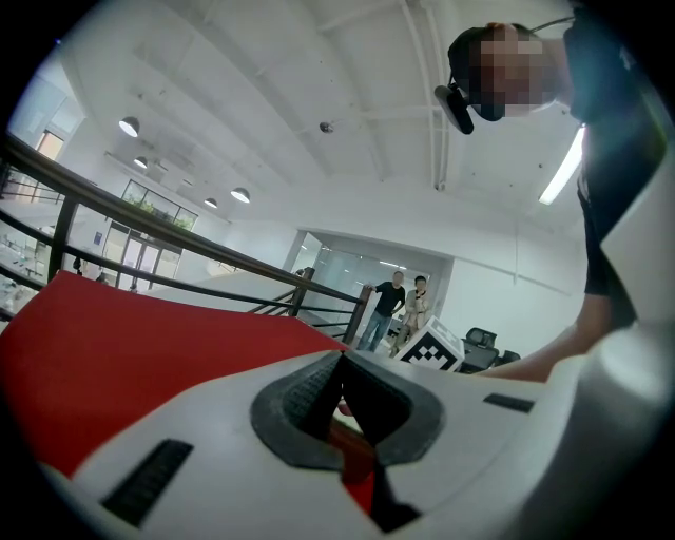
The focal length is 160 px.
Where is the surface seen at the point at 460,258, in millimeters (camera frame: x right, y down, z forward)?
(1960, -170, 2188)

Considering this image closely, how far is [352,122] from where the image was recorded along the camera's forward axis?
7.241 ft

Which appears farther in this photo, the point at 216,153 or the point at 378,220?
the point at 216,153

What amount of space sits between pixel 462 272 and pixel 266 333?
8.936 feet

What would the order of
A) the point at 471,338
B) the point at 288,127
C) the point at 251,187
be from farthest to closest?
the point at 251,187
the point at 288,127
the point at 471,338

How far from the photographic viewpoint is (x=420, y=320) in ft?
7.77

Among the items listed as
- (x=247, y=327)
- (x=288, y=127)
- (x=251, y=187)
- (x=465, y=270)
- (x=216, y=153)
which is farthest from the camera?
(x=251, y=187)

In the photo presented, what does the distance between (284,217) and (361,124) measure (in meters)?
3.05

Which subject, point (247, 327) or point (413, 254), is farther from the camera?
point (413, 254)

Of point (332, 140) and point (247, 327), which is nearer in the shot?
point (247, 327)

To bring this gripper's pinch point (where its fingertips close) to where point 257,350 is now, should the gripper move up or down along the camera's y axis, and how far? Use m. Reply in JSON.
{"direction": "down", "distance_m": 0.229}

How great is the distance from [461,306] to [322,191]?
12.889 ft

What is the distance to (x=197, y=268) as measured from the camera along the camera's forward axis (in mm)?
5363

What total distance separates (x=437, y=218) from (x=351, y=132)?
2.25 m

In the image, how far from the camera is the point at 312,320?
462.3cm

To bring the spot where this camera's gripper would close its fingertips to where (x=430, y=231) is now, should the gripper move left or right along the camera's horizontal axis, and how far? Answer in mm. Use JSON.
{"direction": "right", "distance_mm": 1589}

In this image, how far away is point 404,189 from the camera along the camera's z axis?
9.578 ft

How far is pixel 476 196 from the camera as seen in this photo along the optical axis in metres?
2.25

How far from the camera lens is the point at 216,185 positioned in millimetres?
5088

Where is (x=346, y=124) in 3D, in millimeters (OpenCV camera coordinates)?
(147, -2637, 2299)

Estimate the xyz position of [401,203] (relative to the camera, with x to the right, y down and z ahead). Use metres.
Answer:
(1.232, -1.305, 2.861)

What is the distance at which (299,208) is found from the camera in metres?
4.09

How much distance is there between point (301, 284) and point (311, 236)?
14.152 ft

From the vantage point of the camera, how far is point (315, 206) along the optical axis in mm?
3816

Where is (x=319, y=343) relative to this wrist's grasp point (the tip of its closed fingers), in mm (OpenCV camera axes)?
(-109, 332, 669)

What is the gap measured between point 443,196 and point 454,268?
141.4 cm

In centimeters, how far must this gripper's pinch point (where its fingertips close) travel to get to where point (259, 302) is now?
102.9
